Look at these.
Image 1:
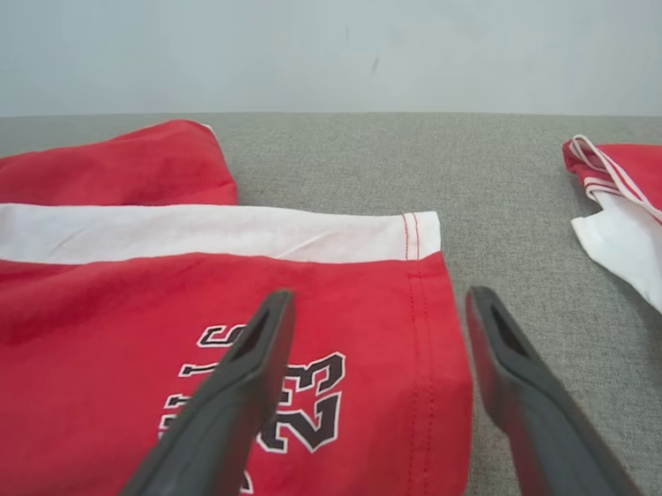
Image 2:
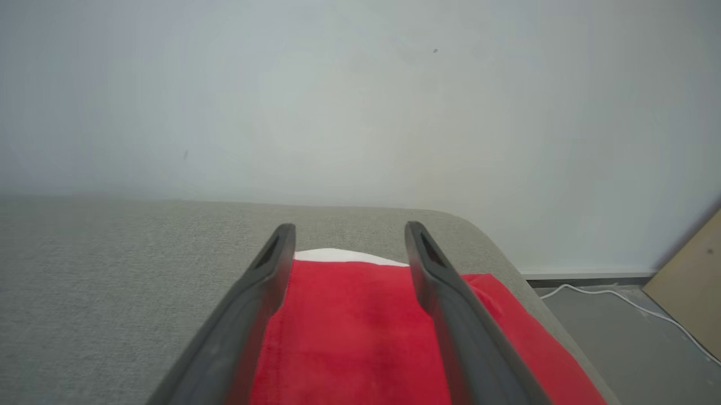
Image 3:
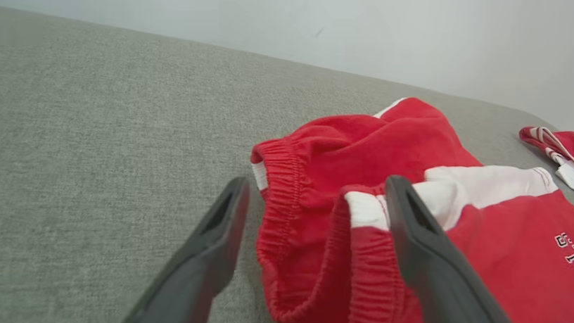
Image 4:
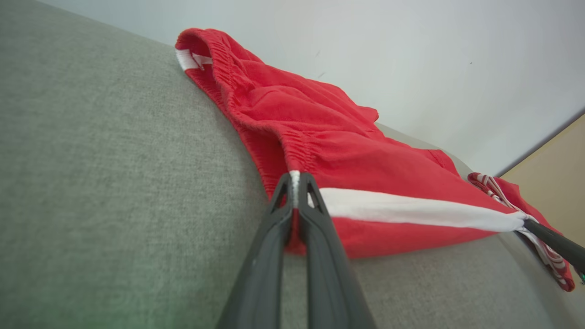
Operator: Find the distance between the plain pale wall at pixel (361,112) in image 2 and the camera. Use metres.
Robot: 0.412 metres
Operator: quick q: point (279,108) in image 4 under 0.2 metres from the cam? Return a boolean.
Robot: true
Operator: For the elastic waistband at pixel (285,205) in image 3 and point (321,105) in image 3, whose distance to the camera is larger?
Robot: point (321,105) in image 3
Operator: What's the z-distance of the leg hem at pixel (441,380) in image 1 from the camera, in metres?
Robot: 0.124 metres
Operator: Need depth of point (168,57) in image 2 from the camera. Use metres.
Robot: 0.341 metres
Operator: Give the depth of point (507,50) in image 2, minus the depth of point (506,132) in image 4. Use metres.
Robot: -0.417 metres
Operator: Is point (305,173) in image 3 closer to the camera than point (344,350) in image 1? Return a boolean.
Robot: false
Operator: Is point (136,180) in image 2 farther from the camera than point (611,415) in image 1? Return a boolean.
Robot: true
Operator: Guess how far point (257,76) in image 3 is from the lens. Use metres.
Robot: 0.319 metres
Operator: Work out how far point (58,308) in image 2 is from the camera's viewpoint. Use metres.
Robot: 0.166 metres
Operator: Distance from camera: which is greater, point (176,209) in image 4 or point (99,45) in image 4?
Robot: point (99,45) in image 4
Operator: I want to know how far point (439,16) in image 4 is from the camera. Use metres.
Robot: 0.432 metres
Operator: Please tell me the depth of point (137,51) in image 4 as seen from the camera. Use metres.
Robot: 0.147 metres
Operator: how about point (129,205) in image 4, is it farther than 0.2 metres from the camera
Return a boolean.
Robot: false
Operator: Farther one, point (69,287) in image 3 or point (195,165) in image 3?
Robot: point (195,165) in image 3
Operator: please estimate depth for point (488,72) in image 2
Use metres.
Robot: 0.395 metres
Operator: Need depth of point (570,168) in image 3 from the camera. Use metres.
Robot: 0.337 metres
